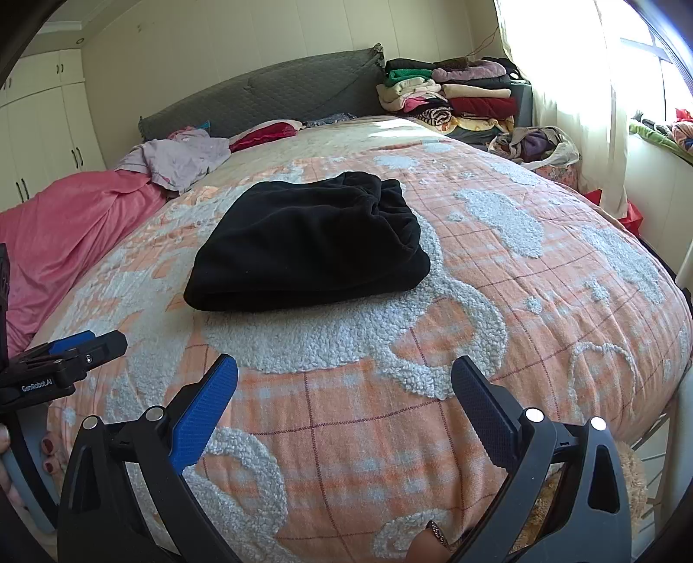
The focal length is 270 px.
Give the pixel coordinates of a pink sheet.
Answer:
(74,234)

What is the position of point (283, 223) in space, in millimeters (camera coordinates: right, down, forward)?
(-51, -50, 212)

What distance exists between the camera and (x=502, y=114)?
124.0cm

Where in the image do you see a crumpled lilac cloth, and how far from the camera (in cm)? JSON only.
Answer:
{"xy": [182, 158], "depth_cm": 90.6}

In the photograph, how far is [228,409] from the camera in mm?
156

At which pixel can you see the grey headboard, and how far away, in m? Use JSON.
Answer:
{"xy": [269, 98], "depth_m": 1.636}

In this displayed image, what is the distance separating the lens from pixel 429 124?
133.1 cm

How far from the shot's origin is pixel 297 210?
218 millimetres

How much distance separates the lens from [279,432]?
145 millimetres

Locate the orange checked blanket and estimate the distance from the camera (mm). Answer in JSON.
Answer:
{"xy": [498, 312], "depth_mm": 174}

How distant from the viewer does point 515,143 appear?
110.7cm

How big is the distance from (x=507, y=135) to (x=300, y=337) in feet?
5.658

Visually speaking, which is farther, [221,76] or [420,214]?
[221,76]

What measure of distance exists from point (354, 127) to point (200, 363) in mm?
1368

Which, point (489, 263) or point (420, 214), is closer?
point (489, 263)

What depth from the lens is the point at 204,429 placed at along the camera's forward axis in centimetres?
7.4

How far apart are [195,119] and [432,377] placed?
7.901 feet

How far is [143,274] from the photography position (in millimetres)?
337

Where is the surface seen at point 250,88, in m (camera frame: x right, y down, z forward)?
(-0.742, -1.538, 1.583)

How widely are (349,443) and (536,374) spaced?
129 mm

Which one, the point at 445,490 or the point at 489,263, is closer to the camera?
the point at 445,490

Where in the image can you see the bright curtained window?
(572, 87)
